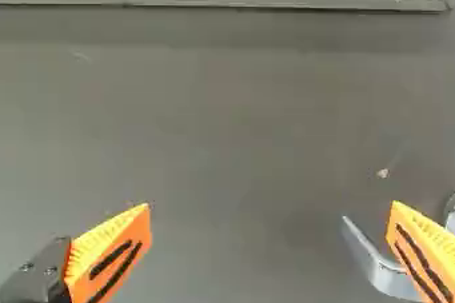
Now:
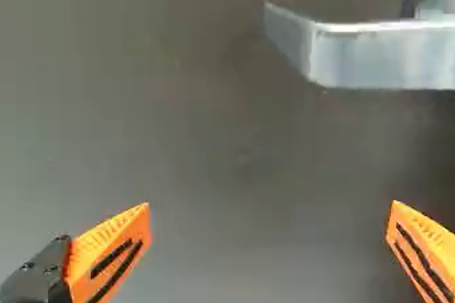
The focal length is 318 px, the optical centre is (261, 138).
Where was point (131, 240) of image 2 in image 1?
on the gripper
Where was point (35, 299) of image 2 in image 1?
on the gripper
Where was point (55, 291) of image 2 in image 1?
on the gripper
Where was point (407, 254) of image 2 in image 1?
on the gripper
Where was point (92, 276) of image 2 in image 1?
on the gripper
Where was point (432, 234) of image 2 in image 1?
on the gripper
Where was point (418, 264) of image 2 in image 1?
on the gripper
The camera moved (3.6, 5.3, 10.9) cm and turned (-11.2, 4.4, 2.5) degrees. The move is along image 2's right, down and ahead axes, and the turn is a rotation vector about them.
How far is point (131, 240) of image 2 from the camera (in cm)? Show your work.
Same point in image 1: it moves with the camera, so can't triangulate
Depth by eye ≈ 16.2 cm
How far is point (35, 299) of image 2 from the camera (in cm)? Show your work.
Same point in image 1: it moves with the camera, so can't triangulate
Depth by eye ≈ 10.5 cm
